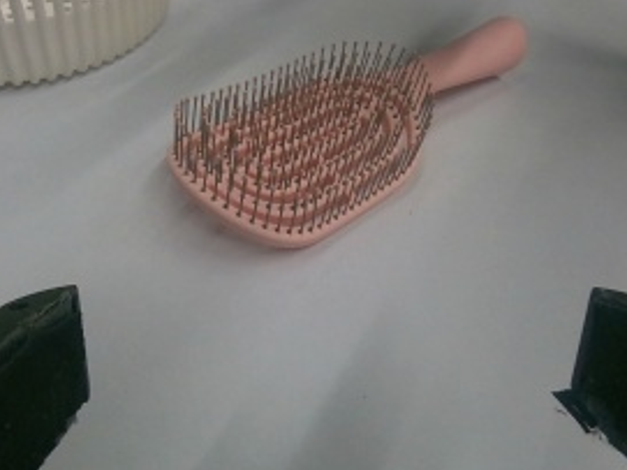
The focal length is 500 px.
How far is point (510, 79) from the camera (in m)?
0.300
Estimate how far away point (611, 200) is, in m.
0.246
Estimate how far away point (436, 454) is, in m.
0.155
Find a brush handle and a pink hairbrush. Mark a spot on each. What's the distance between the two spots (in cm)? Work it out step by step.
Brush handle: at (484, 54), depth ≈ 26.4 cm
Pink hairbrush: at (297, 147), depth ≈ 21.3 cm
Gap in the image plane ≈ 11.8 cm
Depth gap = 26.4 − 21.3 = 5.1 cm
Total distance = √(gap in the image plane² + depth gap²) = √(11.8² + 5.1²) = 12.9 cm
